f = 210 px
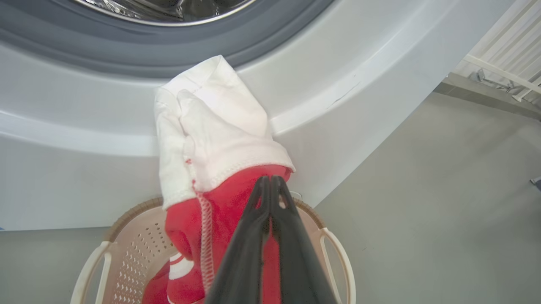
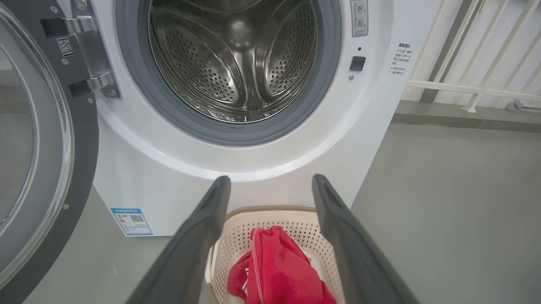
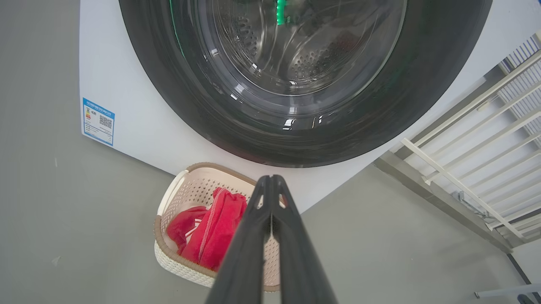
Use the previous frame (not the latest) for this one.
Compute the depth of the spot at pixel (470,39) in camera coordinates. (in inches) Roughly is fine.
44
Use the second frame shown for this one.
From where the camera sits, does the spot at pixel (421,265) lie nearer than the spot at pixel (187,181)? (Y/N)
N
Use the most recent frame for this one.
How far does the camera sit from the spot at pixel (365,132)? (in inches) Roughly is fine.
15
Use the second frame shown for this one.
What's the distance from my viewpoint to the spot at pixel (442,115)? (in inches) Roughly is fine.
50
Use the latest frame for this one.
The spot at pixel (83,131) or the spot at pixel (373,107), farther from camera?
spot at pixel (83,131)
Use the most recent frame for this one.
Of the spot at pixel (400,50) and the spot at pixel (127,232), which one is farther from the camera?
spot at pixel (127,232)
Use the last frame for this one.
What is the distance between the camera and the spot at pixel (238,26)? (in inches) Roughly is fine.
13
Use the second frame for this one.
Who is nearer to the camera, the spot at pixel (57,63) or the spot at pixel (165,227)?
spot at pixel (57,63)
